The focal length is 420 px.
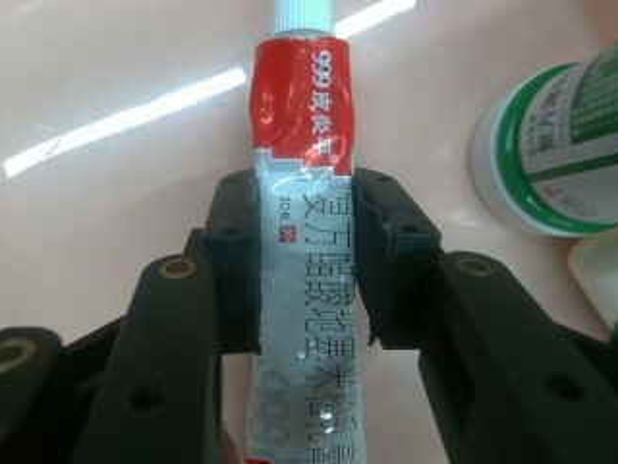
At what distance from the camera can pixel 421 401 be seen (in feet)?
0.37

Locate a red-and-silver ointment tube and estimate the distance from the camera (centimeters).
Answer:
(309, 223), 9.2 centimeters

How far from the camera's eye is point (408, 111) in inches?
4.40

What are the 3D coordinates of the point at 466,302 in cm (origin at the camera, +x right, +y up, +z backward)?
(2.5, -1.1, -6.8)

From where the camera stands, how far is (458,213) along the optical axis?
113 mm

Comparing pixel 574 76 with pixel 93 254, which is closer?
pixel 574 76

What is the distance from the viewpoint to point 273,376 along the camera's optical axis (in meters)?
0.09

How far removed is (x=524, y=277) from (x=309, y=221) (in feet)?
0.20

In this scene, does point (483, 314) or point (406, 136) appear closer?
point (483, 314)

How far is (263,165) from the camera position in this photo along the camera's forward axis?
0.09m

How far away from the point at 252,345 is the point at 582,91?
0.08 metres

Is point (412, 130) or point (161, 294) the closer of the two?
point (161, 294)

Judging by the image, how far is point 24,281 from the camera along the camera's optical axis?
105mm

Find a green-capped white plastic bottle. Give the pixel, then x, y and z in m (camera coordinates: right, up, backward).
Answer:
[578, 153], at (0.047, 0.014, -0.077)

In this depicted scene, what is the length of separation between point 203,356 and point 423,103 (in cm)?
8.7

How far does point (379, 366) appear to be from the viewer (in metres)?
0.11

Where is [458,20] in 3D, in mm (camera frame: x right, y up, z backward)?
(39, 56, -112)

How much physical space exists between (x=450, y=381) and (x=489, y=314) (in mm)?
16

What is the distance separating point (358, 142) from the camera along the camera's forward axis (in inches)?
4.36
